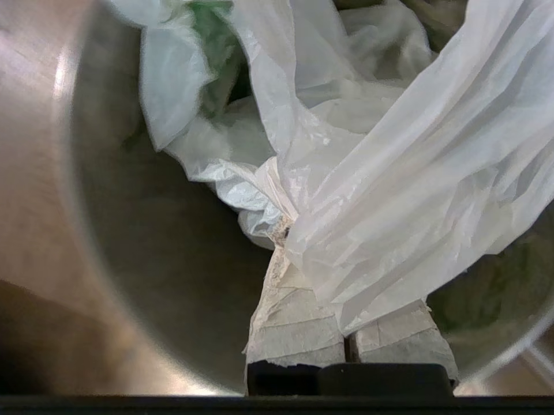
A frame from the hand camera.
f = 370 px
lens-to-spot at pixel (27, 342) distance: 52.0 cm
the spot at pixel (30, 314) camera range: 51.2 cm
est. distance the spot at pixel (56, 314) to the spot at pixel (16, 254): 9.4 cm
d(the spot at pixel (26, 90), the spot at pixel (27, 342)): 33.1 cm
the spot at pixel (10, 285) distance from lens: 50.9 cm
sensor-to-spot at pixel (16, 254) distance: 49.9 cm
